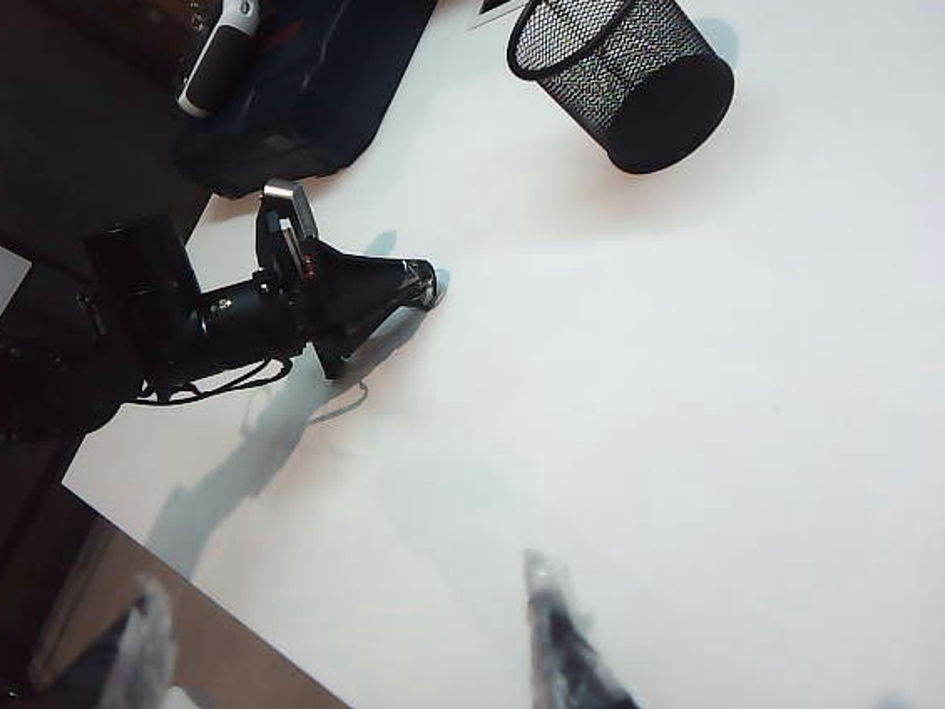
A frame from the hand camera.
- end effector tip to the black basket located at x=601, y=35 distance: 0.347 m
